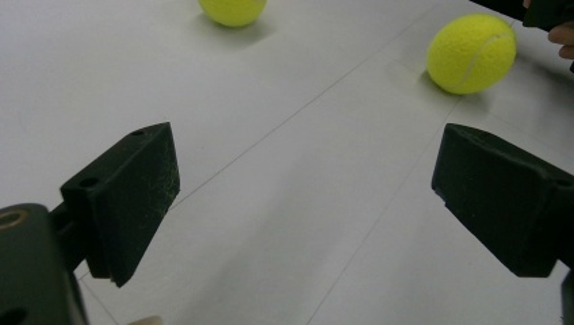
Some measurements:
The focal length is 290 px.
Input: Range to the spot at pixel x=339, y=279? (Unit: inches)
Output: Approximately 6.0 in
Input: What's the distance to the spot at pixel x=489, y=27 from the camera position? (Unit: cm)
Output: Approximately 23.1 cm
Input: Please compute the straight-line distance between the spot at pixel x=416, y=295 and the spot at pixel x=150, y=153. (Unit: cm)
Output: Approximately 14.9 cm
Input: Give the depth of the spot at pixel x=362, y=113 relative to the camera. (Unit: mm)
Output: Approximately 239 mm
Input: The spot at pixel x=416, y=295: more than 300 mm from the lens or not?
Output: No
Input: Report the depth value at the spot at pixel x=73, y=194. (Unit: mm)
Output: Approximately 62 mm
